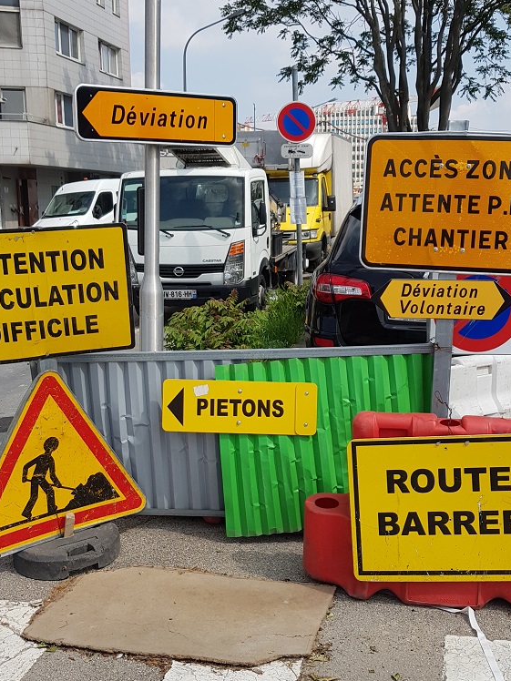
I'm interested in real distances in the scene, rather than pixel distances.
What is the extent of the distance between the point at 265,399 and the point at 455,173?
1.66 m

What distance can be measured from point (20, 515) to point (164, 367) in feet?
4.00

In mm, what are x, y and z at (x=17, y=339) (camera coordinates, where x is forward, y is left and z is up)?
(4809, 1310, 6)

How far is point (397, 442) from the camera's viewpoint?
4280 mm

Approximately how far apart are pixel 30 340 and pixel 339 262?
114 inches

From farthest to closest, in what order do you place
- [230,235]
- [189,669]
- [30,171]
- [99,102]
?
1. [30,171]
2. [230,235]
3. [99,102]
4. [189,669]

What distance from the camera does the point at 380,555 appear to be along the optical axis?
14.0 feet

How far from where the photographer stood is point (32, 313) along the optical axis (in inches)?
190

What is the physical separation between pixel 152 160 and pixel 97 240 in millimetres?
1410

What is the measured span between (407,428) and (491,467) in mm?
566

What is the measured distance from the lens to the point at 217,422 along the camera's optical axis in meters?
5.17

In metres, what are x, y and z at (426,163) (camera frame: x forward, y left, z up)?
(4.77, -0.93, 0.96)

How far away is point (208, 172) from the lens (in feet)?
46.7

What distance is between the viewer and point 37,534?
15.6 ft

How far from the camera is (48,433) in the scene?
188 inches

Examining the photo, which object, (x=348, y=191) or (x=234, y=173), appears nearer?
(x=234, y=173)

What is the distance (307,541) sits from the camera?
4.58 m

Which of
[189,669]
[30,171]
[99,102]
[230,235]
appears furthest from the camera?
[30,171]

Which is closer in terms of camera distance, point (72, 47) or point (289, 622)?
point (289, 622)

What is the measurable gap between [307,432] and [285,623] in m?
1.28

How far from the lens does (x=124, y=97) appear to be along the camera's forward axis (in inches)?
221

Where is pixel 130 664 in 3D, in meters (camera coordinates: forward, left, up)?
(3.80, 0.56, -1.44)

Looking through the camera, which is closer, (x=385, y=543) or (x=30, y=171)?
(x=385, y=543)
